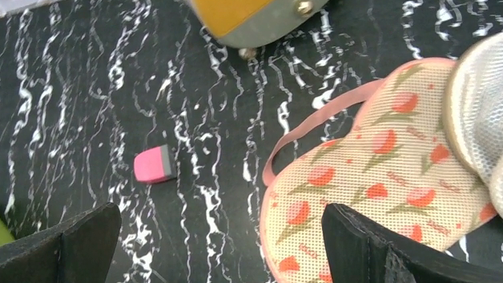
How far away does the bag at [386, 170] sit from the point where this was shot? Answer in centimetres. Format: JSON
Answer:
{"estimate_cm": 36.1}
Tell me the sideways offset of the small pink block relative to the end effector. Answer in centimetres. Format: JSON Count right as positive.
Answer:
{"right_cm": -9.8}
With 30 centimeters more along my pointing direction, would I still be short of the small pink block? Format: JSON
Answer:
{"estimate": false}
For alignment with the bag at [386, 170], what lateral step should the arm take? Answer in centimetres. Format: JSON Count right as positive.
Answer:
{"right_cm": 16.4}
